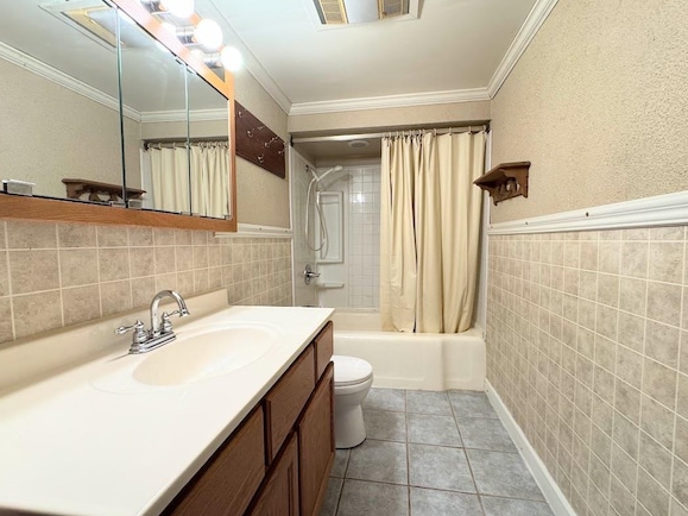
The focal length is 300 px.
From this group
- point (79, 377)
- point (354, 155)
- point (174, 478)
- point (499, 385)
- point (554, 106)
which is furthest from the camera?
point (354, 155)

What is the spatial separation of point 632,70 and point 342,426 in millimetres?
1800

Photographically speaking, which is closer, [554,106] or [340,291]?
[554,106]

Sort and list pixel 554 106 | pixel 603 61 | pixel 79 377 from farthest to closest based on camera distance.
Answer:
pixel 554 106, pixel 603 61, pixel 79 377

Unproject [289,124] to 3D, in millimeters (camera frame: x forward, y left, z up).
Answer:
(2433, 435, 1065)

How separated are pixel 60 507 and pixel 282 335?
645 mm

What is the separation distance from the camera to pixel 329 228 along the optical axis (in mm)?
3326

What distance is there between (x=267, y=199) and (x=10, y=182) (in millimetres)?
1415

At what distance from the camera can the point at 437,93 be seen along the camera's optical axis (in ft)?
7.24

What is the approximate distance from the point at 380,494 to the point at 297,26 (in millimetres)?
2232

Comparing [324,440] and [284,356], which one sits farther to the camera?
[324,440]

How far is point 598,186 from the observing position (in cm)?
100

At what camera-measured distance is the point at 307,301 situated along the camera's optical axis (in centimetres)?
291

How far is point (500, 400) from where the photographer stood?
186 cm

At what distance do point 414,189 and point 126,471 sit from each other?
232 centimetres

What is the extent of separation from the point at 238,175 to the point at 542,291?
160 centimetres

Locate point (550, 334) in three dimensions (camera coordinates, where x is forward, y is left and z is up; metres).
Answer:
(1.28, -0.88, -0.33)

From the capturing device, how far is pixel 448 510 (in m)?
1.23

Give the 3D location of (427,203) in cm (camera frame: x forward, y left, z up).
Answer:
(238, -65, 43)

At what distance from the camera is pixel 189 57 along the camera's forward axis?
1.20 meters

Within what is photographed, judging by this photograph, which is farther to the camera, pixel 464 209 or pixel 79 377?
pixel 464 209

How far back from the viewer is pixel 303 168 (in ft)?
9.38

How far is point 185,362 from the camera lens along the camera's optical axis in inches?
37.4
